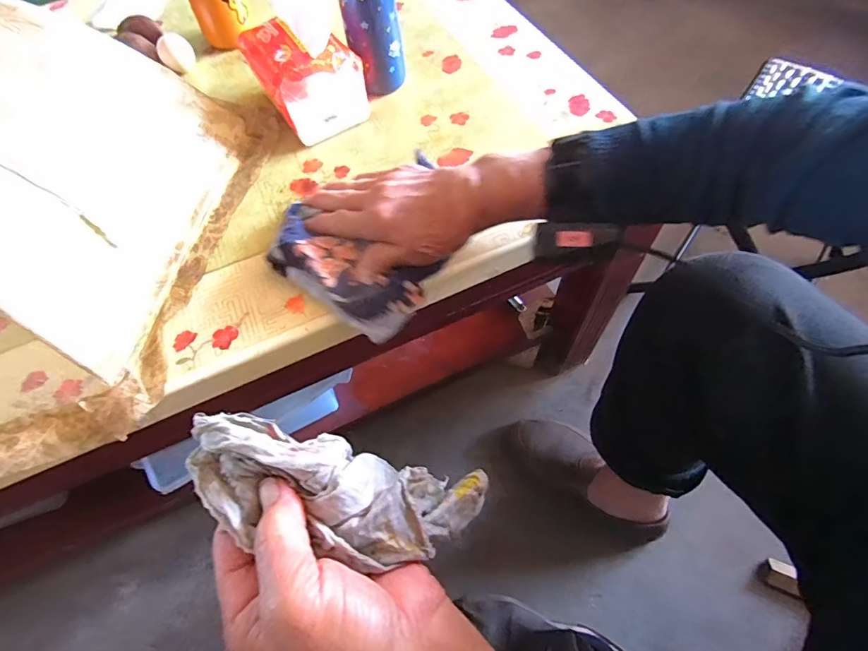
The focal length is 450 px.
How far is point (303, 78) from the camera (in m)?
0.483
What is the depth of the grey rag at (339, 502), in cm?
25.1
